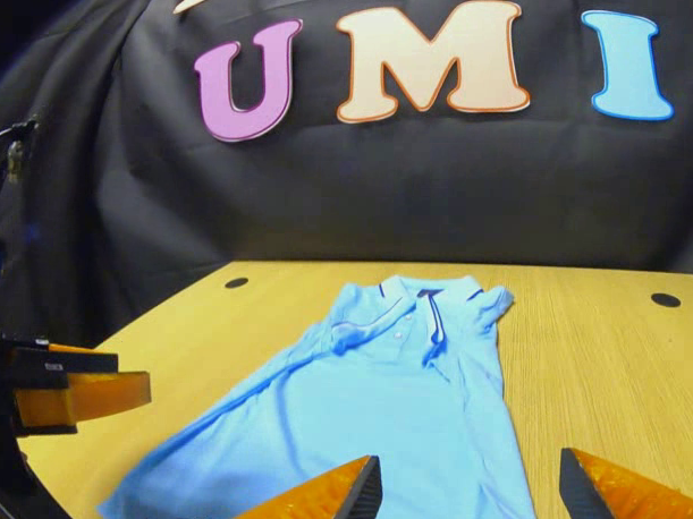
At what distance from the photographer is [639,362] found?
306 mm

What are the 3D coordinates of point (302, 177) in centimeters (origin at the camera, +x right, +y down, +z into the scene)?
(-10.0, -19.2, 74.1)

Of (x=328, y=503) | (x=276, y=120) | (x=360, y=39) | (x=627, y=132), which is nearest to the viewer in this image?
(x=328, y=503)

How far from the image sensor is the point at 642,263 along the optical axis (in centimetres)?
56.2

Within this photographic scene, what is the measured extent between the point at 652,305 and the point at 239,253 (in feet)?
2.847

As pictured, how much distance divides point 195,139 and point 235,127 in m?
0.104

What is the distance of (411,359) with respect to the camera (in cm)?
41.1

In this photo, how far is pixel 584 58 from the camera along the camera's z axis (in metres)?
0.476

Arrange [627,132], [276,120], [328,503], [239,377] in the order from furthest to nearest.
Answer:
[276,120], [627,132], [239,377], [328,503]

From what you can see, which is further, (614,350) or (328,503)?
(614,350)

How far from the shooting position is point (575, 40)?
1.550 feet

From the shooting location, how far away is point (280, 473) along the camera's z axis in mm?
274

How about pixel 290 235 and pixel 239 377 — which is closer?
pixel 239 377

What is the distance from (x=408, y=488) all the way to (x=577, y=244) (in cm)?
60.3

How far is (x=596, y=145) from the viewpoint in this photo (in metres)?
0.519

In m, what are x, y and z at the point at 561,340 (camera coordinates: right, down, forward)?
(0.270, 0.115, 0.389)

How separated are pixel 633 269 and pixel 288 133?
0.786 m

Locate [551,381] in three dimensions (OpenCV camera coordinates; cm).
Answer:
(21.5, 14.9, 32.1)

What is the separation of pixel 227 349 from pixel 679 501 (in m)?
0.546

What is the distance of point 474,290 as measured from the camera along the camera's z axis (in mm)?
562

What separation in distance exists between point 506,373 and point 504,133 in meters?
0.478

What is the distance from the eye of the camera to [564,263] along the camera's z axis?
62.6cm

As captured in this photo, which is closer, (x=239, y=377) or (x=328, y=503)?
(x=328, y=503)
